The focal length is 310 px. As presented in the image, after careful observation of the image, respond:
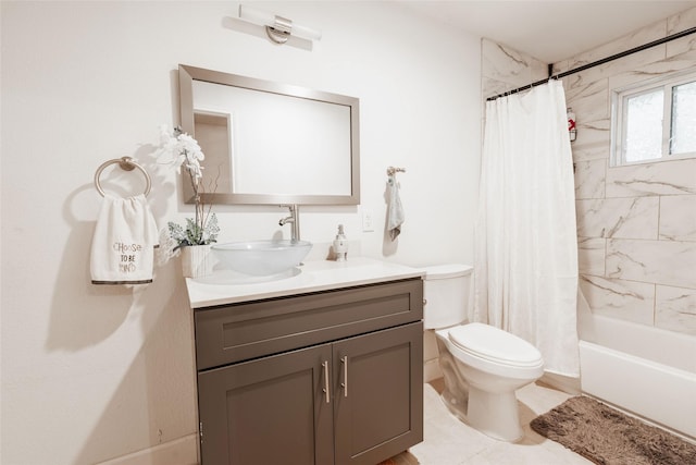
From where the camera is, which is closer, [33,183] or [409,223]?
[33,183]

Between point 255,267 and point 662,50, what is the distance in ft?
9.50

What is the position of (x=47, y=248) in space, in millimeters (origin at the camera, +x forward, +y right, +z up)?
(1175, -1157, -63)

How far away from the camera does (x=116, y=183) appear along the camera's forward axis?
4.15ft

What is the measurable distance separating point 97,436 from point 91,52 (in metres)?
1.55

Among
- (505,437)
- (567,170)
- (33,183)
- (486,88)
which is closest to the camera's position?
(33,183)

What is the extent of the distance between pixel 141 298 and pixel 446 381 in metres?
1.77

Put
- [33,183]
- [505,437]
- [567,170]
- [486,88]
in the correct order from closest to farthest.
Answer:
[33,183] < [505,437] < [567,170] < [486,88]

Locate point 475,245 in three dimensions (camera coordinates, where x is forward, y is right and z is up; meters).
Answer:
(2.31, 0.97, -0.10)

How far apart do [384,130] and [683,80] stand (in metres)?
1.98

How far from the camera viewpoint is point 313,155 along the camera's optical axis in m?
1.65

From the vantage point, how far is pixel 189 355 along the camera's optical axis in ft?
4.66

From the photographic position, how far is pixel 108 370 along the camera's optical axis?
1.27 metres

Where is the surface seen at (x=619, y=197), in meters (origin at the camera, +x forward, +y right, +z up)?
(2.22, 1.98, 0.25)

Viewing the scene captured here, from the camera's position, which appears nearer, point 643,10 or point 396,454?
point 396,454

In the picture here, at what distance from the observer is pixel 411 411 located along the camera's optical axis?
1342 millimetres

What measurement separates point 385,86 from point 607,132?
69.0 inches

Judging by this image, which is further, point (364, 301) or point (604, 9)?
point (604, 9)

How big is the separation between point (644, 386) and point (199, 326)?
2.19 meters

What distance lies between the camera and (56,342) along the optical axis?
3.92 ft

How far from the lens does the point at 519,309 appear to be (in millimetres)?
2064

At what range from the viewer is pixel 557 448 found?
1.51 m

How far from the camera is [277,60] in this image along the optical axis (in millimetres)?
1546
